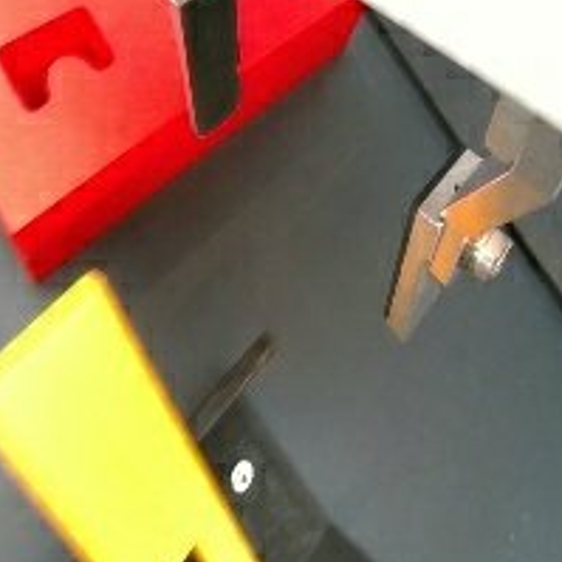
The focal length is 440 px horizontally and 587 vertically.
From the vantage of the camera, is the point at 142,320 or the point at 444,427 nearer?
the point at 142,320

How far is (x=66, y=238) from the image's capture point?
0.20m

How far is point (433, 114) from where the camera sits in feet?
1.05

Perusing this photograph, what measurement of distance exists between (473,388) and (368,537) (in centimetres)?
10.0

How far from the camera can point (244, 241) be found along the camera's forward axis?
0.25m

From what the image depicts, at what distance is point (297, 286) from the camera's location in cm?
25.5

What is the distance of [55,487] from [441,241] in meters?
0.11

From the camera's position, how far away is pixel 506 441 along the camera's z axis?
0.28 m

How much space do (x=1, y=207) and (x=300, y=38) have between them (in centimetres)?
16.0

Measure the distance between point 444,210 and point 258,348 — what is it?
83 mm

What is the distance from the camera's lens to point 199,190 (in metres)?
0.25

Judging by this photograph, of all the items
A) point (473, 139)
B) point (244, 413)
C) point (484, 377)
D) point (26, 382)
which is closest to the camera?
point (26, 382)

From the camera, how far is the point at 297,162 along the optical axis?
0.902 ft

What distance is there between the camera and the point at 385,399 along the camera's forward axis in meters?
0.26

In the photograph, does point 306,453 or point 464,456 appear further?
point 464,456

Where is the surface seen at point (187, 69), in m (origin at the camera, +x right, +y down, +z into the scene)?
(-0.032, -0.054, 0.150)

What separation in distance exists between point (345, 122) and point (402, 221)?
0.203ft

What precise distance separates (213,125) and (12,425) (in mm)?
102

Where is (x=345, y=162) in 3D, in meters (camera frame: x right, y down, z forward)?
(0.042, -0.058, 0.286)

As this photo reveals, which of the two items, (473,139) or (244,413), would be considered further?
(473,139)

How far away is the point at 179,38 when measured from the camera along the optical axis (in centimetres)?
14.4

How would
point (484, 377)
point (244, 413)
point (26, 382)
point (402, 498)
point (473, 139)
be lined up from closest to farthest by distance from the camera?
point (26, 382) < point (244, 413) < point (402, 498) < point (484, 377) < point (473, 139)

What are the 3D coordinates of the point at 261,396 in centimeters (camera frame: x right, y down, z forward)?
(-1.0, 4.6, 23.3)
